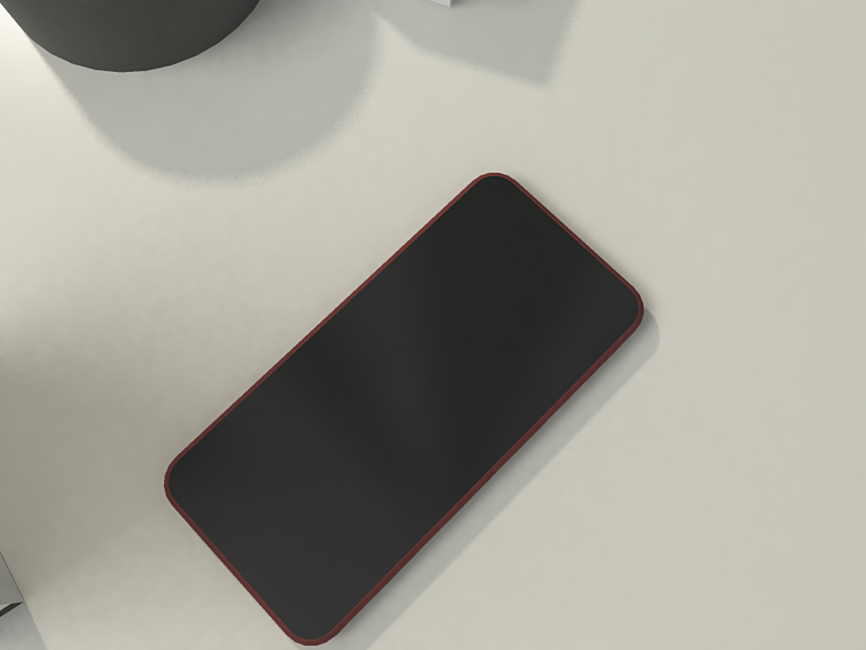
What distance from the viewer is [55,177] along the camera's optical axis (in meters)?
0.301

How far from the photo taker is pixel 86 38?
0.292m

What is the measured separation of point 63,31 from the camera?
29.0cm

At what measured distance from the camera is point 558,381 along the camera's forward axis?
271mm

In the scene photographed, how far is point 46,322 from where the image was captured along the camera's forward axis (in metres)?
0.288

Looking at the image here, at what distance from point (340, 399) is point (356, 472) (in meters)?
0.024

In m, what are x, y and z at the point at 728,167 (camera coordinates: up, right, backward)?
(0.055, 0.104, -0.297)

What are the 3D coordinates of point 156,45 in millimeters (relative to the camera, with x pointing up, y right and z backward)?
(99, -98, -299)

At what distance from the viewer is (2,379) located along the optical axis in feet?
0.928

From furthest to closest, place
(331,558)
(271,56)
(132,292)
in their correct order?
(271,56), (132,292), (331,558)

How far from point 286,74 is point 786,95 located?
18.1 cm

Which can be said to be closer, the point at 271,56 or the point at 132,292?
the point at 132,292

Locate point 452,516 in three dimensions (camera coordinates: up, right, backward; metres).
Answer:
(-0.060, 0.006, -0.264)

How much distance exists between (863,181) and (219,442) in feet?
0.772

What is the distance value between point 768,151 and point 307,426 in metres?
0.186

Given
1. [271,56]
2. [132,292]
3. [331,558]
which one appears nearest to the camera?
[331,558]

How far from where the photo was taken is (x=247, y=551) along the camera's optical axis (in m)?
0.259

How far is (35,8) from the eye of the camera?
0.279 metres

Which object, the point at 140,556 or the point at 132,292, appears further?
the point at 132,292

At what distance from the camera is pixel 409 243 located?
28.4cm

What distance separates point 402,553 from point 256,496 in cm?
4.9
